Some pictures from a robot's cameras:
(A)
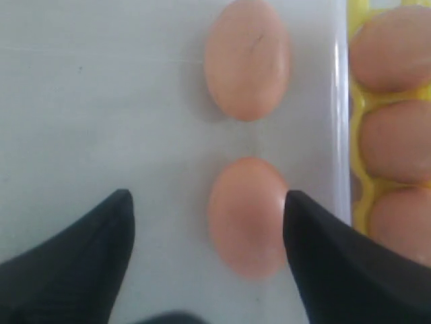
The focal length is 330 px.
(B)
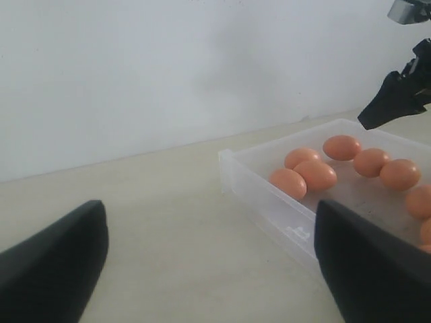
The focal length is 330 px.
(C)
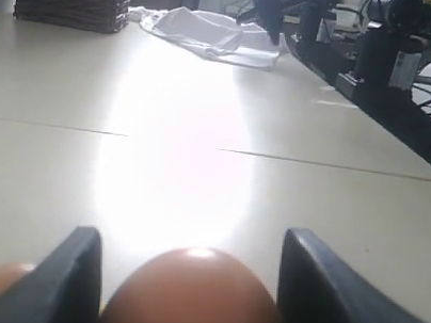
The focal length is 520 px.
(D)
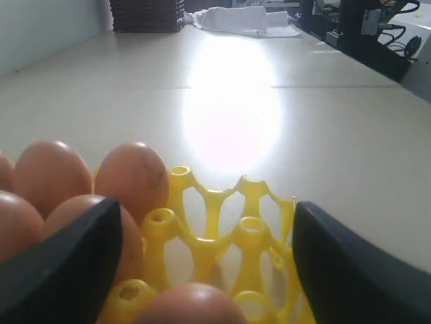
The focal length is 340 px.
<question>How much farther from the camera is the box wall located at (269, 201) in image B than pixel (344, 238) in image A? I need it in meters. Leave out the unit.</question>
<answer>0.313</answer>
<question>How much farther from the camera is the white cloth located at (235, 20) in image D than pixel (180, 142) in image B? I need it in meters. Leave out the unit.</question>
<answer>0.483</answer>
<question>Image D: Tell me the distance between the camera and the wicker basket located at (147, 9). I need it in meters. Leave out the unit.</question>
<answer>1.133</answer>
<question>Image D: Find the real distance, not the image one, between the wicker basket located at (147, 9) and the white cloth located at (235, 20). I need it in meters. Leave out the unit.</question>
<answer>0.302</answer>
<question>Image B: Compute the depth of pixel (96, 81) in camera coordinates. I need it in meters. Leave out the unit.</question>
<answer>0.601</answer>
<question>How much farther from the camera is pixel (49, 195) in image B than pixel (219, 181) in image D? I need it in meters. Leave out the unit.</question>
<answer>0.243</answer>
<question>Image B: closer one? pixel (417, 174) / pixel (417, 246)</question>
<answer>pixel (417, 246)</answer>
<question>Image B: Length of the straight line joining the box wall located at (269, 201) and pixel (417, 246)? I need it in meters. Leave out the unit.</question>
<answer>0.160</answer>
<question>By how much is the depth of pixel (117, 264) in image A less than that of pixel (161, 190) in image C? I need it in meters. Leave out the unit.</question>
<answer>0.335</answer>
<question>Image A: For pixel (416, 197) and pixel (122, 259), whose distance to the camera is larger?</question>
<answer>pixel (416, 197)</answer>
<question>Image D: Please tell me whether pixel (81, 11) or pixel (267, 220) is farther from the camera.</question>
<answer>pixel (81, 11)</answer>
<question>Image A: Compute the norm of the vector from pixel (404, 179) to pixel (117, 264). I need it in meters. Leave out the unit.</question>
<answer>0.162</answer>
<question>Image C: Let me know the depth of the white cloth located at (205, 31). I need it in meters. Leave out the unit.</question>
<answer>1.221</answer>
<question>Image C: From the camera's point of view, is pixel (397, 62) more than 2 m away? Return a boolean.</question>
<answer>false</answer>
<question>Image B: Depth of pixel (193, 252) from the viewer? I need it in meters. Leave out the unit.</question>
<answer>0.408</answer>
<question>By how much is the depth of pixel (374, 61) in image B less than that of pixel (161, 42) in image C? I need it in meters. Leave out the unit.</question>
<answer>0.404</answer>
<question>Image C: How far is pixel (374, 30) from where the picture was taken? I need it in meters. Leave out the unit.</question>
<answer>0.880</answer>
